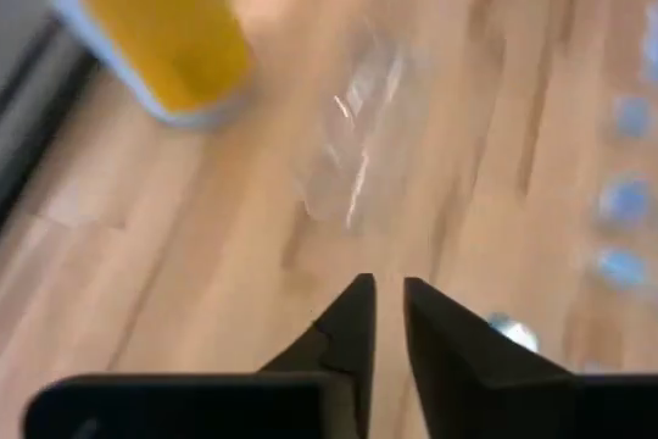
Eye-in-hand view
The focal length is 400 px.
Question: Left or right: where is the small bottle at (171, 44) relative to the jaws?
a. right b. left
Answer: b

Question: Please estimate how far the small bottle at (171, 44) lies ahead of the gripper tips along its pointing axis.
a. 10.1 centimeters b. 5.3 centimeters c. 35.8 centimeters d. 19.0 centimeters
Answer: d

